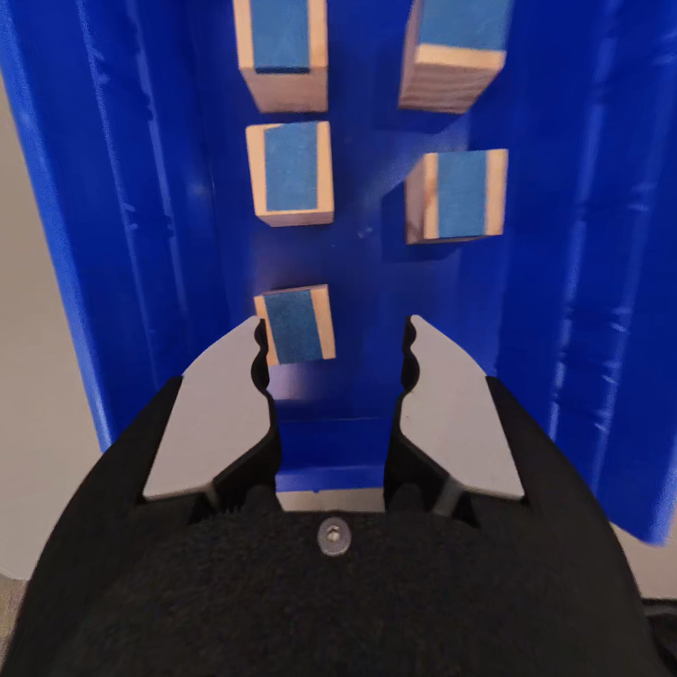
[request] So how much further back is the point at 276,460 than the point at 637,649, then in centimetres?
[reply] 3.5 centimetres
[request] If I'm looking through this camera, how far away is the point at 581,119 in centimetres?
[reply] 12.8 centimetres
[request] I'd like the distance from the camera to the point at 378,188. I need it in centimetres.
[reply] 17.4 centimetres
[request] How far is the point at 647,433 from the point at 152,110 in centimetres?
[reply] 24.2 centimetres
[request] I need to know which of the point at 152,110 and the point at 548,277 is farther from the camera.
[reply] the point at 548,277
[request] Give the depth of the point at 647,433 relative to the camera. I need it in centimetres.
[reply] 11.3 centimetres
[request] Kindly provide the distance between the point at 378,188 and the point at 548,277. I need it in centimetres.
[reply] 10.9 centimetres
